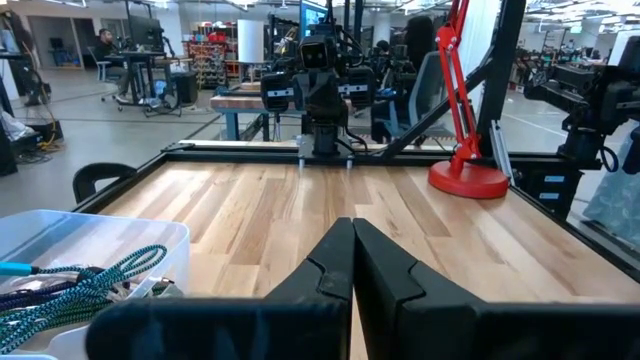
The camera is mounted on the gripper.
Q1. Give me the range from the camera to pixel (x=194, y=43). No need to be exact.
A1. 493 cm

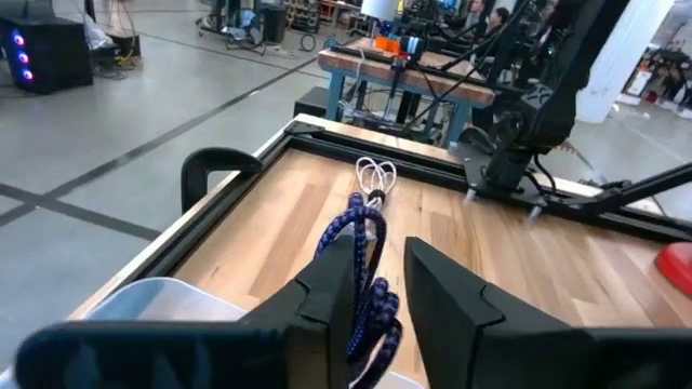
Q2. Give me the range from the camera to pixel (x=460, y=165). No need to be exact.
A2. 65 cm

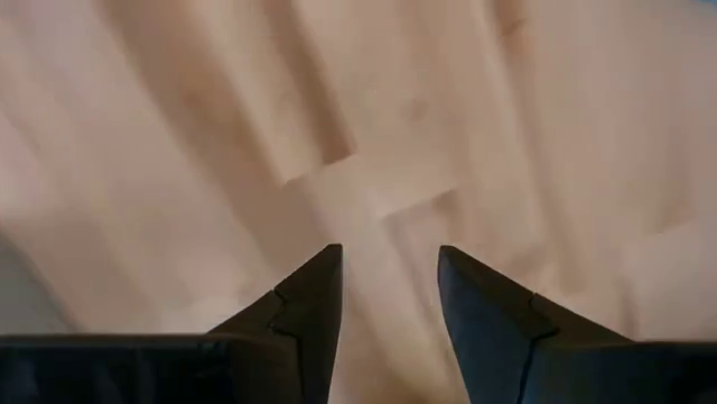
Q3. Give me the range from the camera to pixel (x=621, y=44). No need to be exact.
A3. 19 cm

